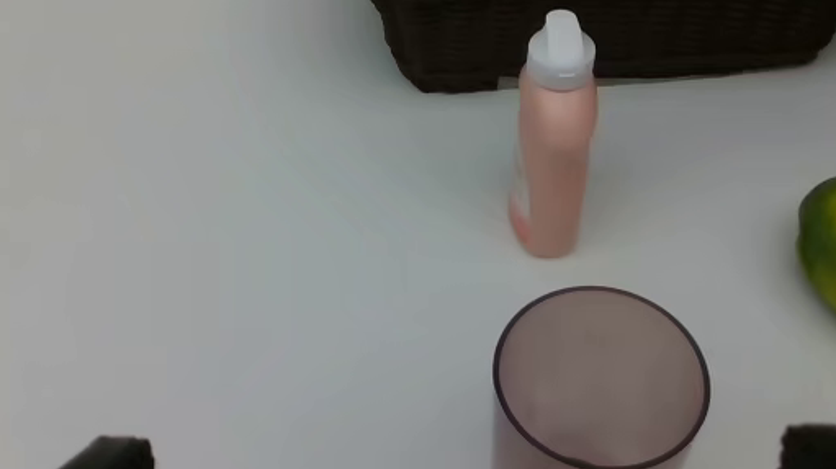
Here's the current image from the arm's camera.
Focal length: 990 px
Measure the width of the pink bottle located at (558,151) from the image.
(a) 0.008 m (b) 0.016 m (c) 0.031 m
c

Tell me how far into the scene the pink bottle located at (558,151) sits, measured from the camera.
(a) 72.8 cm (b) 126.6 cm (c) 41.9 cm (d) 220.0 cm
c

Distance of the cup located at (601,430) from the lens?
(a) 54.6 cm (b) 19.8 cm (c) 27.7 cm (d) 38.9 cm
d

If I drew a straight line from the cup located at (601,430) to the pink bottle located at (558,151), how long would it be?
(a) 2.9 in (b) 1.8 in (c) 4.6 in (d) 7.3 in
c

